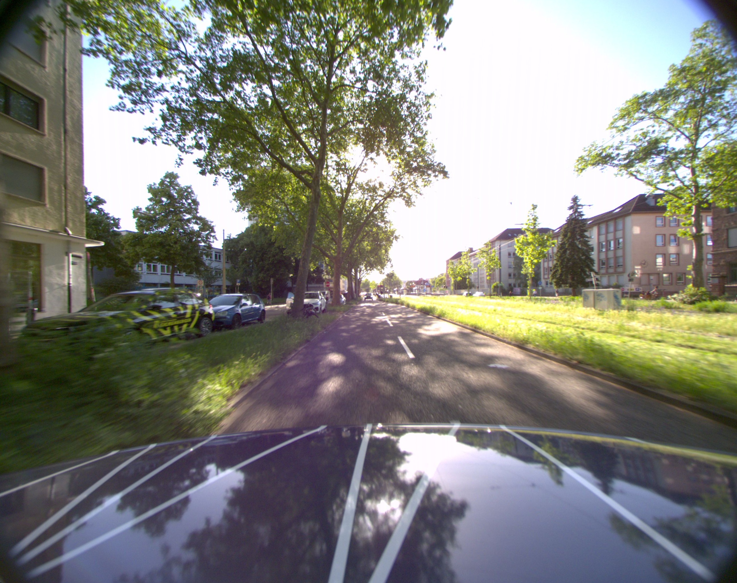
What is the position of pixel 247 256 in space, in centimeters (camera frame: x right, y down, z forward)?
(-1897, -588, 4004)

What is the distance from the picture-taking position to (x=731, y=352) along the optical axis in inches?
223

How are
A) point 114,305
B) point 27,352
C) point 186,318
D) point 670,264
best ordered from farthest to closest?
point 670,264 → point 186,318 → point 114,305 → point 27,352

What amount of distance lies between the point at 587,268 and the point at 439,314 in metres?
44.4

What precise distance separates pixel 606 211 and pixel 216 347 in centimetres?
7802

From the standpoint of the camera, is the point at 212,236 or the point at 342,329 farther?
the point at 212,236

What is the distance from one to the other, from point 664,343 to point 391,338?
24.0 ft

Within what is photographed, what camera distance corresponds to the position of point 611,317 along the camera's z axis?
12212mm

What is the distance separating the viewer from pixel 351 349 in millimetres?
7751

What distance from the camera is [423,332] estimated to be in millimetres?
10388

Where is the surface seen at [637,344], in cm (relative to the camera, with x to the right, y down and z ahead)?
(701, 130, 679)

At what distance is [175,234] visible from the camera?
2512 centimetres

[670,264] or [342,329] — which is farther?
[670,264]

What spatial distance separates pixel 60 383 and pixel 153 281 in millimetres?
54814

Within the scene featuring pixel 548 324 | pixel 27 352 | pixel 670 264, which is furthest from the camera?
pixel 670 264

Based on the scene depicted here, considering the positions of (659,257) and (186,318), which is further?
(659,257)

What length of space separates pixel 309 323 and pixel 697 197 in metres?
29.2

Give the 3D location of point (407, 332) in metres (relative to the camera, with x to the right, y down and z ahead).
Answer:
(1.54, 1.55, 10.59)

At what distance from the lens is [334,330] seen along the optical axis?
459 inches

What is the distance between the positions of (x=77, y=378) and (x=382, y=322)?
1244 centimetres

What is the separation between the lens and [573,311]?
48.6 ft

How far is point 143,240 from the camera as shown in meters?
23.5

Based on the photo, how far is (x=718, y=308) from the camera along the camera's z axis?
15609 mm
